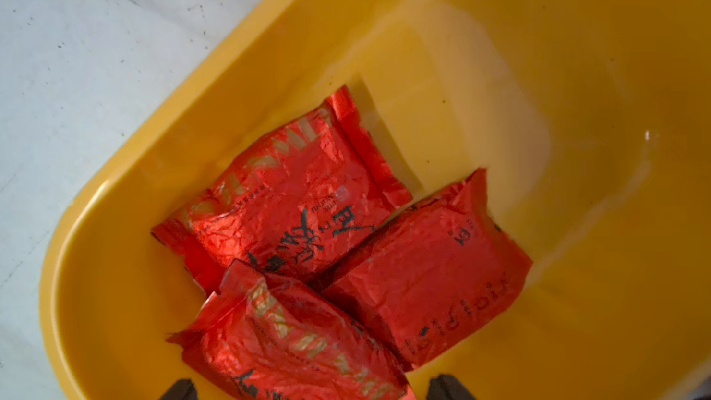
Q1. How far should the jaws open to grab the crinkled red tea bag at <303, 196>? Report lengths in centimeters.
A1. 5.7 centimetres

Q2. What is the real-world size of the crinkled red tea bag at <303, 196> at its longest? Report lengths in centimeters.
A2. 9.0 centimetres

Q3. Find the distance between the red foil sachet at <431, 278> and the camera. Report lengths in centimeters.
A3. 13.8 centimetres

Q4. Give the 3D distance separating the crinkled red tea bag at <303, 196> and the red foil sachet at <431, 278>. Report lengths in centimeters.
A4. 6.4 centimetres

